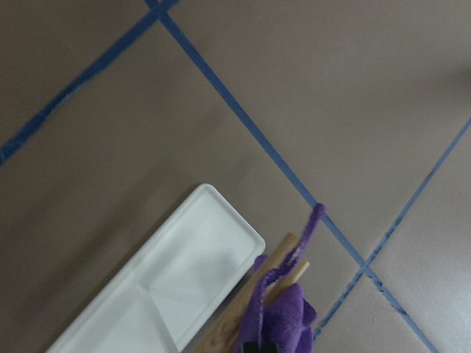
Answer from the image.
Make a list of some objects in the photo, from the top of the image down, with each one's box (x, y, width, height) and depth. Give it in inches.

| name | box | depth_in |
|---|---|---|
| white plastic tray | [47, 184, 218, 169] | 13.9 |
| purple cloth | [235, 204, 90, 149] | 7.0 |
| wooden stick | [194, 233, 113, 120] | 7.1 |

